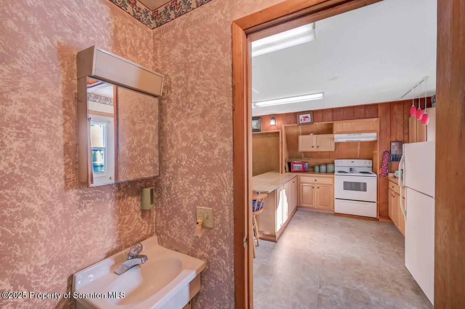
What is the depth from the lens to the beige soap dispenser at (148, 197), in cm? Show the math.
Edge pixels: (147, 187), (147, 209)
Physical size across the line of sight ≈ 14.8 cm
Size in the image = 209 − 187 = 22 px
Focal length ≈ 190 px
Distance = focal length × physical size ÷ size in the image = 190 × 14.8 ÷ 22 = 127.8 cm
